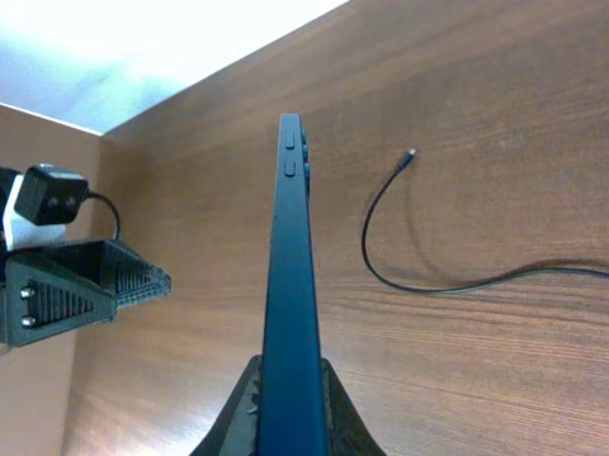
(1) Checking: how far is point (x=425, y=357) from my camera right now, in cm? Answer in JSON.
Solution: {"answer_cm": 41}
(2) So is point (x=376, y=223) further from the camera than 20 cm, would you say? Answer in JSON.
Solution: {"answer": true}
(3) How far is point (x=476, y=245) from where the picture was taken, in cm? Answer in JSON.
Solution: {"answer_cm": 40}
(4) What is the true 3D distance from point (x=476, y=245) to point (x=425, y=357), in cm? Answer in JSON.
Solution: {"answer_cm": 12}
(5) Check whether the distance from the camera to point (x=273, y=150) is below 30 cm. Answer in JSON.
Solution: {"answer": false}
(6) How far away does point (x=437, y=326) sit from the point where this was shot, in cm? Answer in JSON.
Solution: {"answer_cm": 41}
